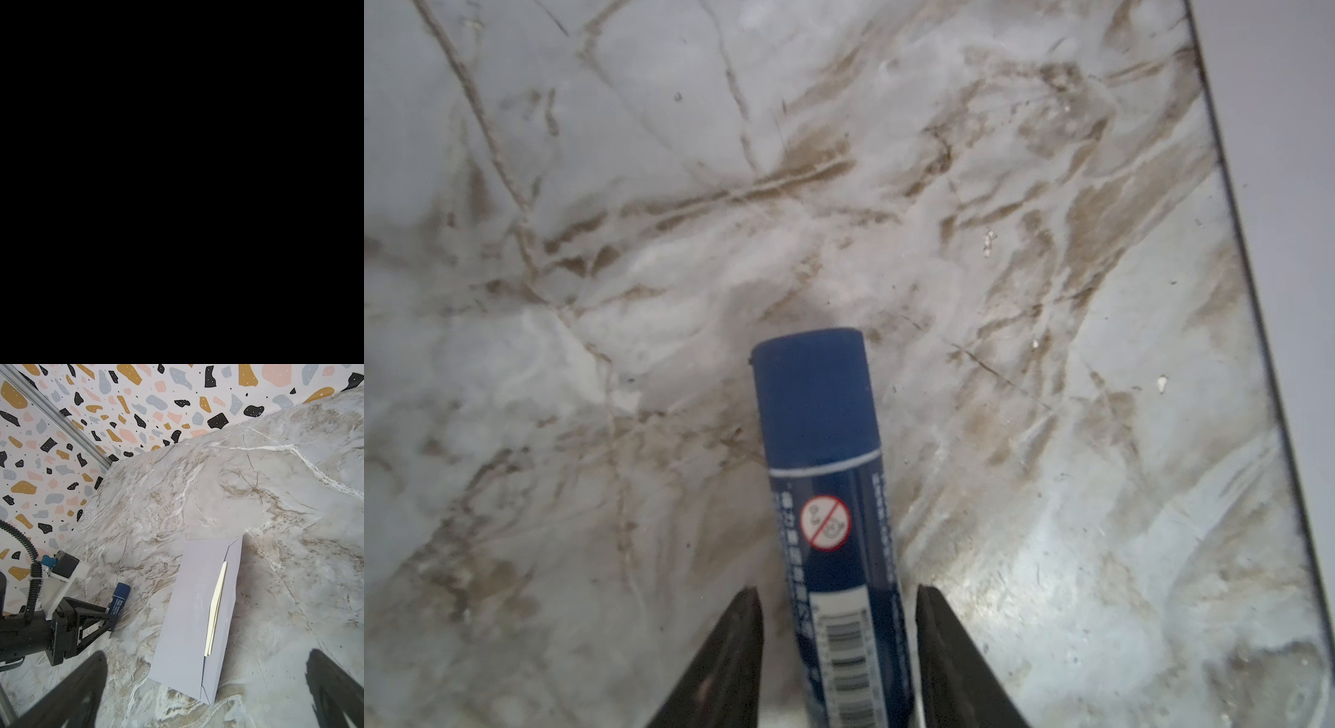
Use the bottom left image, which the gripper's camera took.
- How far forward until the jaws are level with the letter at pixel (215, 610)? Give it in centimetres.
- approximately 16.5 cm
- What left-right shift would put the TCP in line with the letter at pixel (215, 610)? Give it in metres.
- 0.014 m to the right
